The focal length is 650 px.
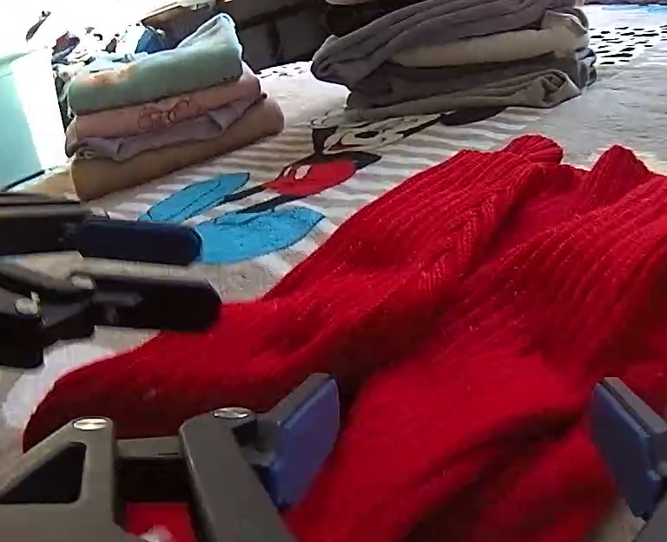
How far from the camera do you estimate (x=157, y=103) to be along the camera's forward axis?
2.103 feet

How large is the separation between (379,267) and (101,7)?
1.656 m

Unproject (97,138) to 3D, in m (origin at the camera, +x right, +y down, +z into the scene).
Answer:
(-0.249, -0.131, 0.632)

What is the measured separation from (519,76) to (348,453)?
0.482 meters

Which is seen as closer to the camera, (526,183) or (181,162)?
(526,183)

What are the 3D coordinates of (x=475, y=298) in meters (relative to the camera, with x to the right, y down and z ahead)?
(0.053, 0.010, 0.239)

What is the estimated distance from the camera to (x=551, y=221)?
29.8 cm

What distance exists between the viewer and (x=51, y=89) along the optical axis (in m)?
1.384

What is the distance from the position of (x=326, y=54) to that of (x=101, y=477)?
602mm

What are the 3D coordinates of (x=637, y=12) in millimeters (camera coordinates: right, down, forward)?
(520, -456, 978)

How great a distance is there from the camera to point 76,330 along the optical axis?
19.3 cm

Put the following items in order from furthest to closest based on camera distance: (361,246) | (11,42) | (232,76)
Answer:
(11,42), (232,76), (361,246)

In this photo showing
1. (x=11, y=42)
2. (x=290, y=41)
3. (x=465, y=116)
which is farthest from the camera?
(x=290, y=41)

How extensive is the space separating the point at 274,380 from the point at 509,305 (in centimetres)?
8.9

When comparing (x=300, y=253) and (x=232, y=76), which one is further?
(x=232, y=76)

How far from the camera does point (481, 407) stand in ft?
0.573

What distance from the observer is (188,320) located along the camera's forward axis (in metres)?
0.223

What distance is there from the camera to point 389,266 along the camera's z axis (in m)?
0.277

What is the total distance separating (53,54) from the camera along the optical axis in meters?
1.432

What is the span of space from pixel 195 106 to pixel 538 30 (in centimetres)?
35.2

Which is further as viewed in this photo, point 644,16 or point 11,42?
point 11,42

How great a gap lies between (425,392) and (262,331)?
0.077 meters

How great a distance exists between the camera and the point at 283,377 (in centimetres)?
22.4
